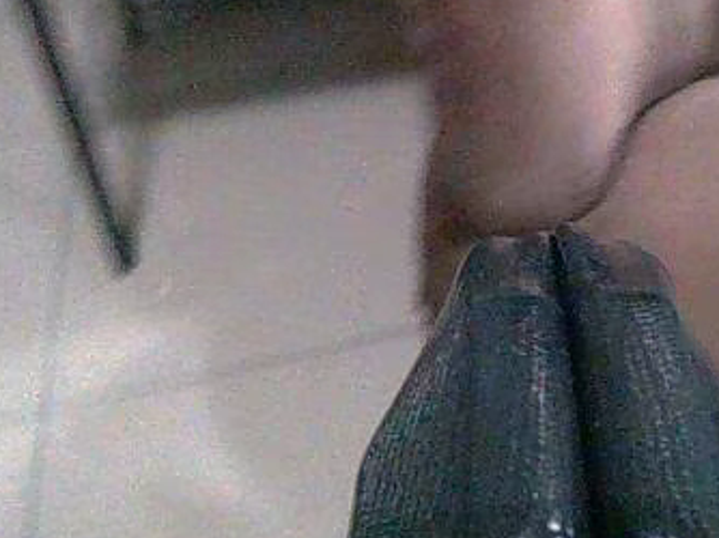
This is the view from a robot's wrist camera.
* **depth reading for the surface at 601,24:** 22.6 in
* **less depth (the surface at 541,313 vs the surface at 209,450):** the surface at 541,313
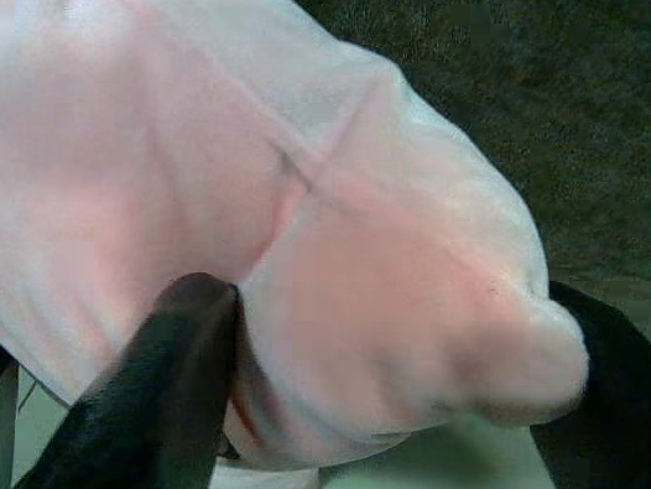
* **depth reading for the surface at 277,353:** 3.2 in
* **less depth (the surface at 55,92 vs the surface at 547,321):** the surface at 547,321
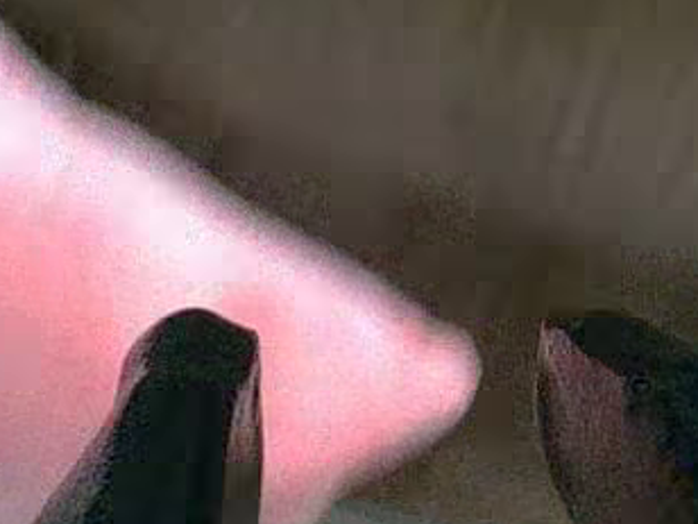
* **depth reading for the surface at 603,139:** 11.4 in
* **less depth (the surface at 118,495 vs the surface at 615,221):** the surface at 118,495
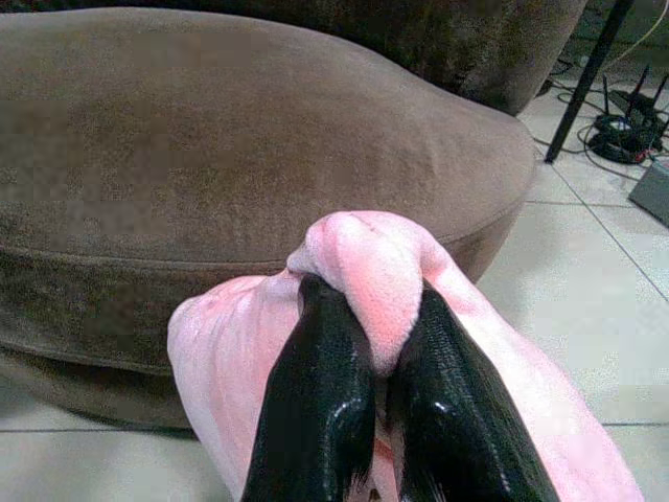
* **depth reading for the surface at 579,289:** 32.7 in
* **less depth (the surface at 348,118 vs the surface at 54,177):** the surface at 54,177
